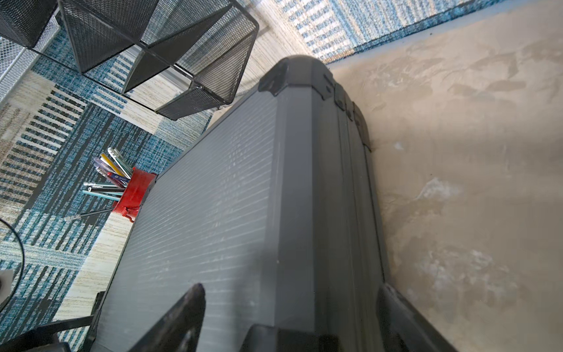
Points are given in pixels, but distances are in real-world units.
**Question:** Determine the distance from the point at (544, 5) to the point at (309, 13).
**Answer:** around 22.1 centimetres

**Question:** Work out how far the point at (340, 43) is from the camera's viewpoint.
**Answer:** around 29.8 centimetres

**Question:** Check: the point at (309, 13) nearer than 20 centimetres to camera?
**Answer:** no

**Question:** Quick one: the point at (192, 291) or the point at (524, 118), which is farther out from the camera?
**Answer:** the point at (524, 118)

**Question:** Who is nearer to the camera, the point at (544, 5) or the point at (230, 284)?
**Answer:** the point at (230, 284)

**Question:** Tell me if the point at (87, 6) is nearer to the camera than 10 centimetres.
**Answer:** no

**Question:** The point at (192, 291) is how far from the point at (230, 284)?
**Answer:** around 2.6 centimetres

